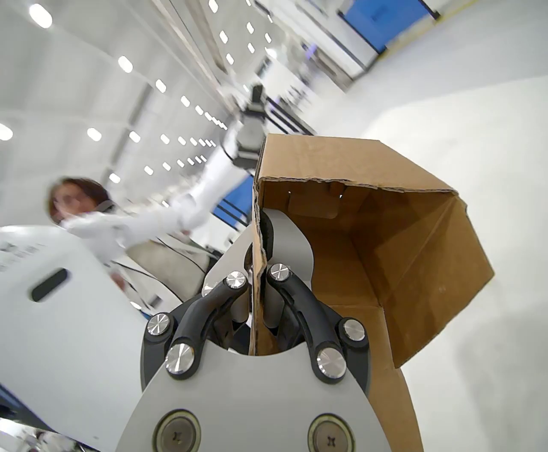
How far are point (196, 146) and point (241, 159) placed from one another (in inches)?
241.63

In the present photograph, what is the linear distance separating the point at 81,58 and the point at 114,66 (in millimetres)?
528

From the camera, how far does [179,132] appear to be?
17.204 feet

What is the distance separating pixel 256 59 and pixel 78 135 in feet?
13.140

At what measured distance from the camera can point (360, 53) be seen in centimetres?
332.6

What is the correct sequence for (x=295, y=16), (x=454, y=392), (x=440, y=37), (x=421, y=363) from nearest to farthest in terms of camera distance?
(x=454, y=392), (x=421, y=363), (x=440, y=37), (x=295, y=16)

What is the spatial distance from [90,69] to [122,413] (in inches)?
163.76

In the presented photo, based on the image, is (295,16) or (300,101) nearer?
(295,16)

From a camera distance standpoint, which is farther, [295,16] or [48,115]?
[295,16]

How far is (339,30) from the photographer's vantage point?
3176mm

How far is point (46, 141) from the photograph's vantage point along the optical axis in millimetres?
2824

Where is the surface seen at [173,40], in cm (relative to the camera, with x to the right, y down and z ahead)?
(-162.8, -333.1, 365.2)

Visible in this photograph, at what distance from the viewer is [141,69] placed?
349.9 centimetres

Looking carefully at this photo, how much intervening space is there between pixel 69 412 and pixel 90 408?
26 mm

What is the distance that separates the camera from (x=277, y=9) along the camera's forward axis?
329.9cm

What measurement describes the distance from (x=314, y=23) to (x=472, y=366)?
4.616 m

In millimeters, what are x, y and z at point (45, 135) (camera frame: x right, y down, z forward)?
(-3071, -1211, 2771)

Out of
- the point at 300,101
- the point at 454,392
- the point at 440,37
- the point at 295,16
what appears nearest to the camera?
the point at 454,392

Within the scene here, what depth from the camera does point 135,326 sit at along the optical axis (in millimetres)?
363

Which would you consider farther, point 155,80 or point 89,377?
point 155,80

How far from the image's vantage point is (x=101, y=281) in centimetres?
36.8

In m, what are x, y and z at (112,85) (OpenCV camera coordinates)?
(-2.425, -2.203, 3.236)

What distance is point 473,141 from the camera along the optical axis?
11.81 inches
